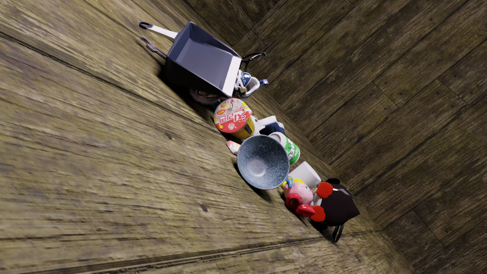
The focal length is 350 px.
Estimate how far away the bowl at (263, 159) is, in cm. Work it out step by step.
Edges: (263, 134), (263, 189)
True size ≈ 13.4 cm
Apparent size = 189 - 134 = 55 px
Distance = focal length × true size / apparent size = 350 × 13.4 / 55 = 85.3 cm
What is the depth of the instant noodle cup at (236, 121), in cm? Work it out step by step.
Edges: (213, 121), (254, 122)
True size ≈ 11.4 cm
Apparent size = √((254 - 213)² + (122 - 121)²) = 41 px
Distance = focal length × true size / apparent size = 350 × 11.4 / 41 = 97.3 cm
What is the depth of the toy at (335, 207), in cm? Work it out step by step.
Edges: (335, 177), (335, 226)
True size ≈ 15.3 cm
Apparent size = 226 - 177 = 49 px
Distance = focal length × true size / apparent size = 350 × 15.3 / 49 = 109.3 cm
